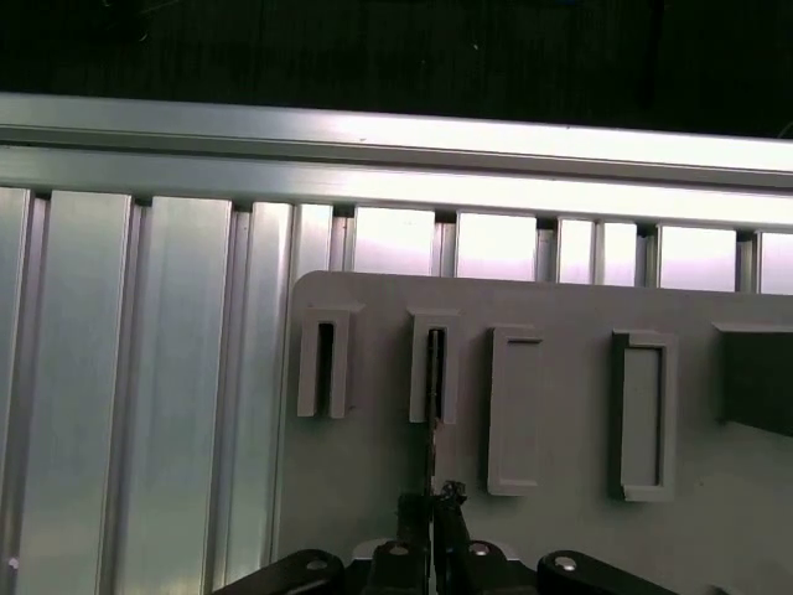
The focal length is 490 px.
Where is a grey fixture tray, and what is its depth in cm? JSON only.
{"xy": [587, 434], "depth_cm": 18.1}
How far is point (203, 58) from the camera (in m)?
1.010
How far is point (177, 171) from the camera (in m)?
0.189
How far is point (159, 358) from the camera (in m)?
0.186
